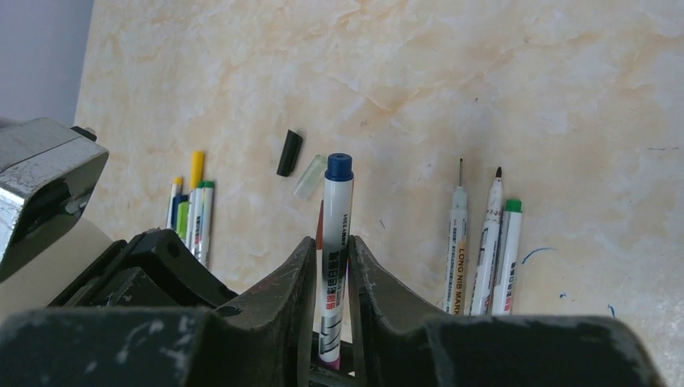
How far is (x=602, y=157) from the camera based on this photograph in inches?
7.85

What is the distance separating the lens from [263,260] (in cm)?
32.8

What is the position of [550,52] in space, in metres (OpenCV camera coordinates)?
(0.131, -0.090, 0.218)

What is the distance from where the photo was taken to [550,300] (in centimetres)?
20.7

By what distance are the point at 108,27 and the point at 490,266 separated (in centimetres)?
63.7

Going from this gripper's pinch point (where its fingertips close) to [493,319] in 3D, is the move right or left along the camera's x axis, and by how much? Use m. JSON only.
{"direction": "right", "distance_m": 0.019}

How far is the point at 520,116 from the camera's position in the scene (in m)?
0.224

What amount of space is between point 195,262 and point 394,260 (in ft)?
0.478

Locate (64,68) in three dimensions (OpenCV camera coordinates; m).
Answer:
(-0.476, -0.218, 0.591)

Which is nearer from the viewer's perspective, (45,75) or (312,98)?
(312,98)

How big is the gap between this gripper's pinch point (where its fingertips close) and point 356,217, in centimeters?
13.2

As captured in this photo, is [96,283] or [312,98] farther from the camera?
[312,98]

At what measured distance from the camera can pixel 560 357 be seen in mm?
32

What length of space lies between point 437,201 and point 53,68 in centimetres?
68.1

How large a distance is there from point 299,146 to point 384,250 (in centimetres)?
12.0

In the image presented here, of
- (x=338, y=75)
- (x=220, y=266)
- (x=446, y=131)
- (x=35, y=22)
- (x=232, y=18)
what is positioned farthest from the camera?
(x=35, y=22)

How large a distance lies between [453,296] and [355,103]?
0.167 meters

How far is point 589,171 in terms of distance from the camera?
0.202 metres

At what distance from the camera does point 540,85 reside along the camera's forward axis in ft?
0.719

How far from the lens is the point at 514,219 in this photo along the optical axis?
21.2 cm

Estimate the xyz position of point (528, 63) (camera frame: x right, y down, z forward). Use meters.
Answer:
(0.121, -0.086, 0.224)

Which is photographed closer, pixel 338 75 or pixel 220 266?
pixel 338 75

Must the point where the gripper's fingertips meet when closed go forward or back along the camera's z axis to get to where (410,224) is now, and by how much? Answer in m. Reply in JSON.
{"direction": "forward", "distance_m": 0.108}

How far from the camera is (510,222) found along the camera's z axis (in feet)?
0.698

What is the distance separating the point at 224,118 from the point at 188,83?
0.286 ft

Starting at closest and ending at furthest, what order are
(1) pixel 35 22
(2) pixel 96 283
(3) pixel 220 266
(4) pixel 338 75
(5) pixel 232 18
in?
1. (2) pixel 96 283
2. (4) pixel 338 75
3. (3) pixel 220 266
4. (5) pixel 232 18
5. (1) pixel 35 22

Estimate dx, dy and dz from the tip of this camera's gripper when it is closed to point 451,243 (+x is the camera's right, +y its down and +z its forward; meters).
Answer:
(0.076, 0.011, 0.081)
